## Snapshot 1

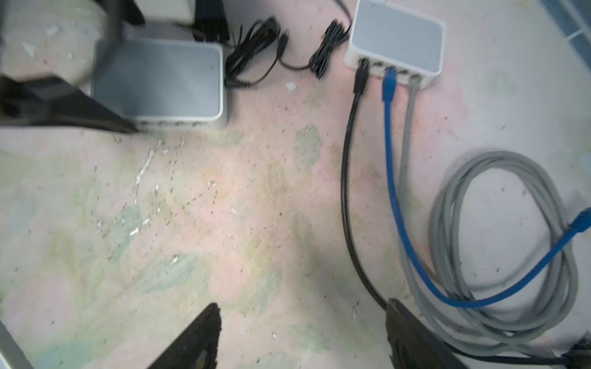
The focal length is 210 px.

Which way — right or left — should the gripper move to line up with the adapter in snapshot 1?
right
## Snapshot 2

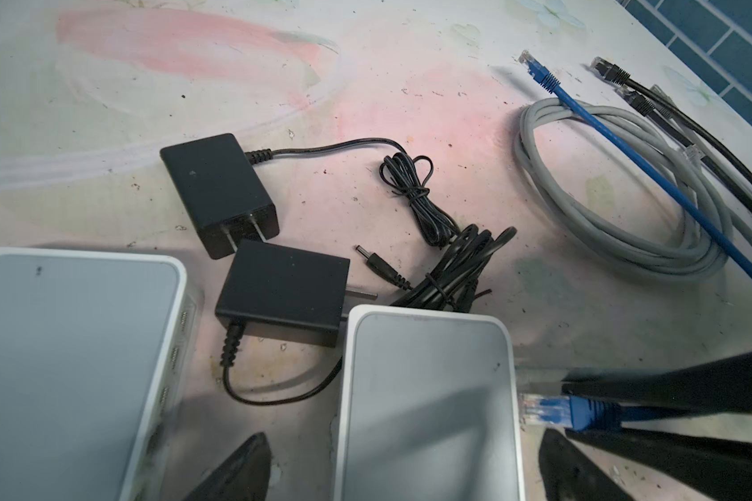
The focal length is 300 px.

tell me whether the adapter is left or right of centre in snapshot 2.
left
